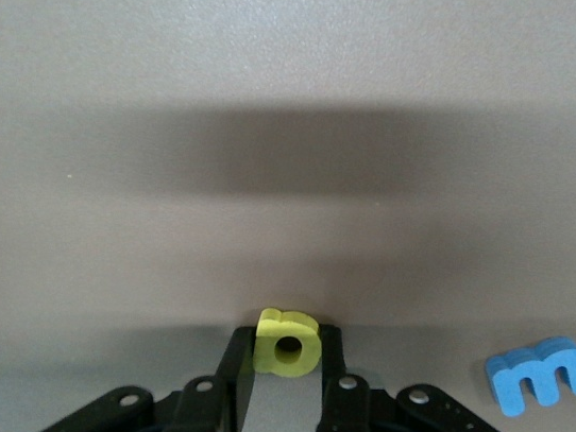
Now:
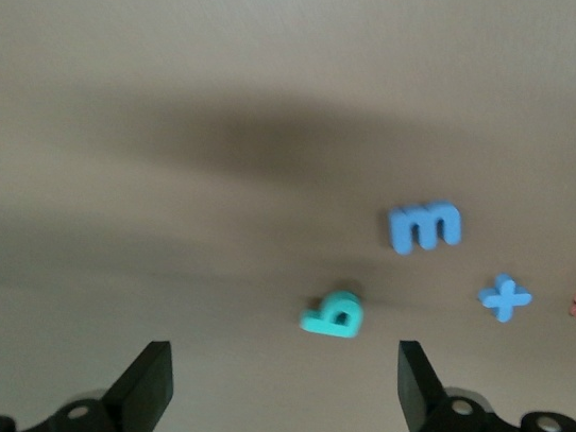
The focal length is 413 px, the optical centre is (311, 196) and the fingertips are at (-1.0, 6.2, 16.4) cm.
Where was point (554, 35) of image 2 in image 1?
out of view
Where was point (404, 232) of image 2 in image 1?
[511, 391]
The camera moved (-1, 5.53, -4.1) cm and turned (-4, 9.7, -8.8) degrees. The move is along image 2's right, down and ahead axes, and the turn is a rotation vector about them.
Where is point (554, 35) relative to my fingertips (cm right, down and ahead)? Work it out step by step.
In image 1: out of view, so can't triangulate
Estimated depth ≈ 19.4 cm
Right of the camera ≈ 11.5 cm
Down from the camera ≈ -7.7 cm
Offset = (right, down, depth) − fingertips = (11.5, -7.7, 19.4) − (-1.0, 6.2, 16.4) = (12.5, -13.9, 3.0) cm
Between the fingers? no
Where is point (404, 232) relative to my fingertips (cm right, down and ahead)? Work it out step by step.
In image 1: (511, 391)
Lens distortion: small
Without the rotation = (511, 391) rotated by (4, -9.7, 8.8) degrees = (400, 368)
Disparity in y = 368 − 232 = 136 px
Pixels from centre = 368 − 196 = 172 px
Depth = (focal length × move down − pixels from centre × move ahead) / disparity = (413 × 5.53 − 172 × (-4.1)) / 136 = (2283.89 − (-705.2)) / 136 = 2989.09 / 136 = 22.0 cm
Right of the camera = (x − centre x) × depth / focal length = (404 − 311) × 22.0 / 413 = 5.0 cm
Down from the camera = (y − centre y) × depth / focal length = (232 − 196) × 22.0 / 413 = 1.9 cm
Offset = (right, down, depth) − fingertips = (5.0, 1.9, 22.0) − (-1.0, 6.2, 16.4) = (6.0, -4.3, 5.6) cm
Between the fingers? no
